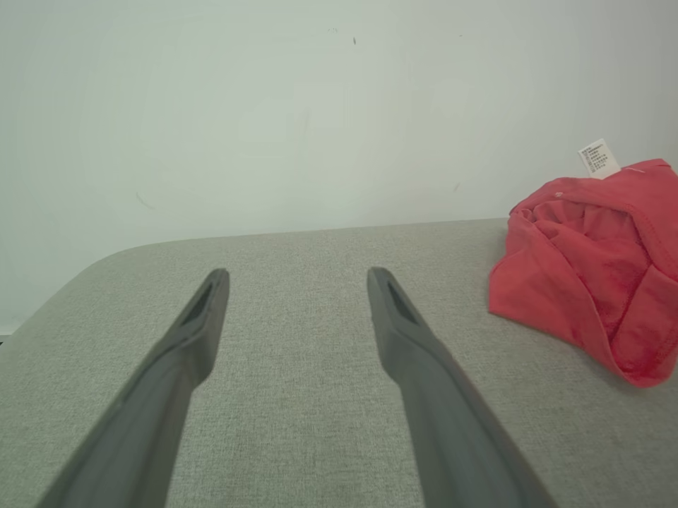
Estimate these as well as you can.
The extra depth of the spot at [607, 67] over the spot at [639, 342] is 0.373 meters.
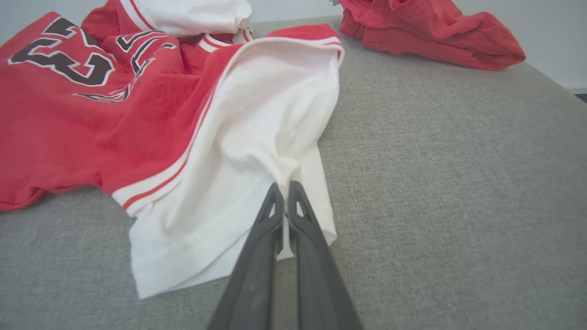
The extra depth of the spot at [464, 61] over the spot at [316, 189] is 0.078 meters.
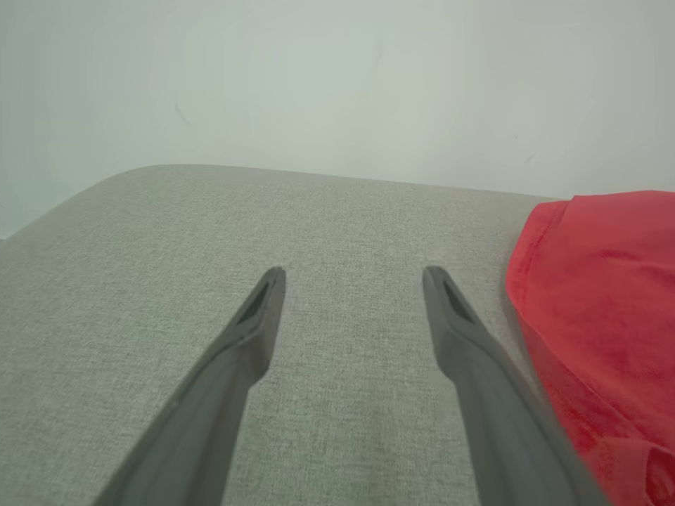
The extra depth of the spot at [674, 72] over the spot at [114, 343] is 0.270 meters.
